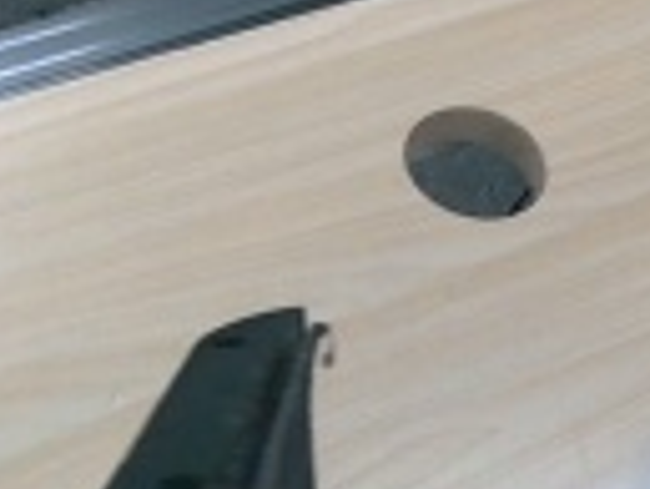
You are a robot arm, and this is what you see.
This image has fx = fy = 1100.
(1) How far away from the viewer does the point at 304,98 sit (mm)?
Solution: 384 mm.
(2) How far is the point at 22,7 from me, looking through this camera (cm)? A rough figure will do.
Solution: 130 cm.
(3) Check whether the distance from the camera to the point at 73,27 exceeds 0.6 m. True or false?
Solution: True.
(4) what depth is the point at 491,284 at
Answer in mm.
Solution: 344 mm.
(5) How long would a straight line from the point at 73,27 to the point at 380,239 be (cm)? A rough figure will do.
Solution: 97 cm.
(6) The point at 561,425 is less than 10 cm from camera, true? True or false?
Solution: False.
